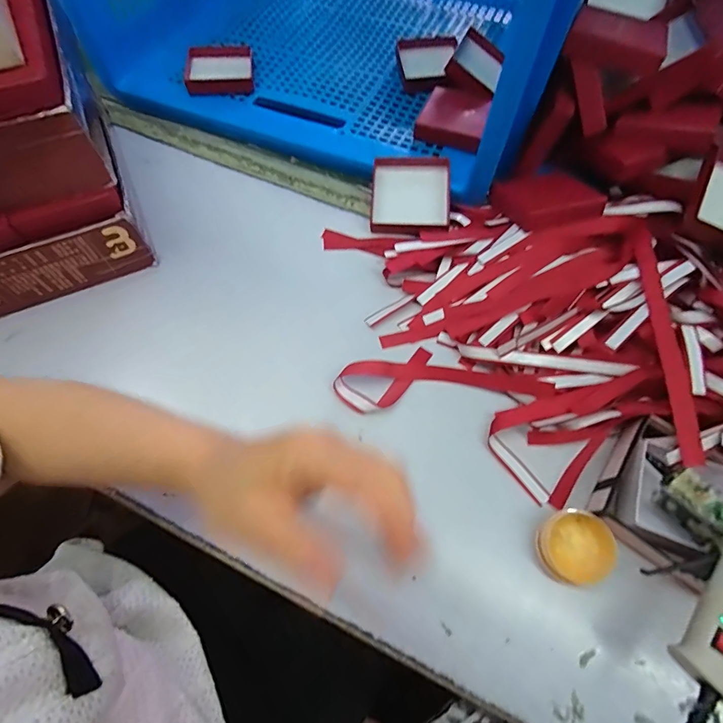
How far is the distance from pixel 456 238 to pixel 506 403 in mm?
195

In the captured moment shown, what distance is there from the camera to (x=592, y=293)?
39.0 cm

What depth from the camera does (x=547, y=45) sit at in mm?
366

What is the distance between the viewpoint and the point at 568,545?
32.3cm

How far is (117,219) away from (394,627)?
44.3cm

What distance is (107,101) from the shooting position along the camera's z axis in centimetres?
60.0

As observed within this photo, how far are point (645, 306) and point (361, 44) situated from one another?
1.938 feet

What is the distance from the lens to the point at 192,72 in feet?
1.88

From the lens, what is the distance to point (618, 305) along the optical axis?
392 mm

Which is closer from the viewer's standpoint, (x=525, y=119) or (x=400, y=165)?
(x=525, y=119)

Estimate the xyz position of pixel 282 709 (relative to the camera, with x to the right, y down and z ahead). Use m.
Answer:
(-0.075, 0.330, 0.382)

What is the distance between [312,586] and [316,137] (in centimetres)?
53.3

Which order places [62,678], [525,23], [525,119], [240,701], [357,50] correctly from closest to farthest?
[62,678]
[525,23]
[240,701]
[525,119]
[357,50]

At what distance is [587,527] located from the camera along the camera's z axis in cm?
32.4

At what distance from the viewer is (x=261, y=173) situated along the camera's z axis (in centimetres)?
52.7

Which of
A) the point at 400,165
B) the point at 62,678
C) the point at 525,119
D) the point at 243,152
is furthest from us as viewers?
the point at 243,152

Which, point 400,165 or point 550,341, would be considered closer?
point 550,341

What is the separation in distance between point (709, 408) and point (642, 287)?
12.3 cm

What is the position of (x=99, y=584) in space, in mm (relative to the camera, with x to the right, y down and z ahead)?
(-218, 186, 335)

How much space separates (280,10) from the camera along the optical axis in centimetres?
67.0

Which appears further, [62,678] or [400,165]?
[400,165]

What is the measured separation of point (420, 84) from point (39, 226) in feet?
1.67

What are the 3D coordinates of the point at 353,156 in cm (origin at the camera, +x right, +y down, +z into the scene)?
(-1.1, -26.8, 52.8)
